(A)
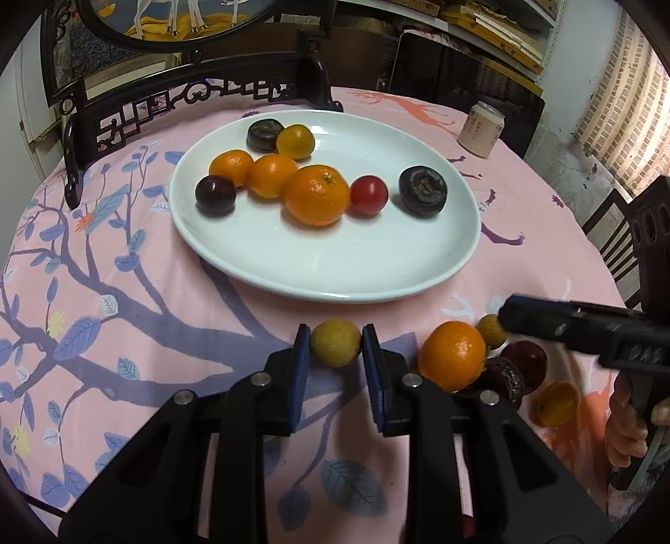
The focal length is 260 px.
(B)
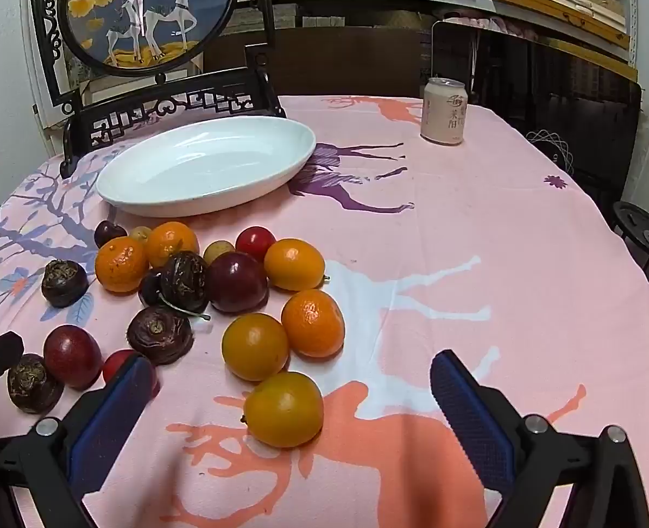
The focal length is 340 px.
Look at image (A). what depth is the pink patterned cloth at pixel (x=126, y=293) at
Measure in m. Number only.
0.132
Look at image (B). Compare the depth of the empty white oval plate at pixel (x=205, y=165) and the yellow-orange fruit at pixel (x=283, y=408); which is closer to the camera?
yellow-orange fruit
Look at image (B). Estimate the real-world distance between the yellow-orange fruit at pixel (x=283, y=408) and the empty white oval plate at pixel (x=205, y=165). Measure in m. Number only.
0.331
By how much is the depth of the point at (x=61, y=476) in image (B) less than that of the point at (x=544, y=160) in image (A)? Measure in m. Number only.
1.023
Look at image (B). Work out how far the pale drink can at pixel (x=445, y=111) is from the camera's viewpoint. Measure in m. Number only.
0.403
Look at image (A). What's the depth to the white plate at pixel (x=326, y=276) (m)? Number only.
0.161
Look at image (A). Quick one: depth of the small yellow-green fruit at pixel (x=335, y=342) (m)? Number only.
0.112
